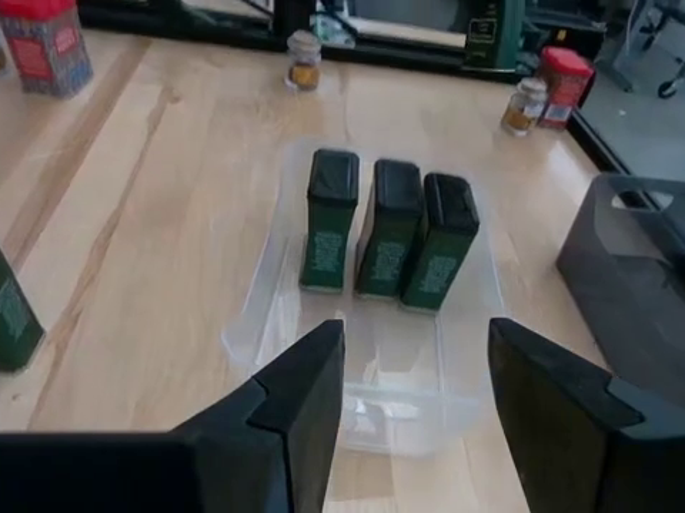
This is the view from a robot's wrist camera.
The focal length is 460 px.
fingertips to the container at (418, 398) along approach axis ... 14 centimeters
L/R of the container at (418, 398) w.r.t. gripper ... right
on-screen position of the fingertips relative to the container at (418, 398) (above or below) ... above
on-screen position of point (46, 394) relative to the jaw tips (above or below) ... below
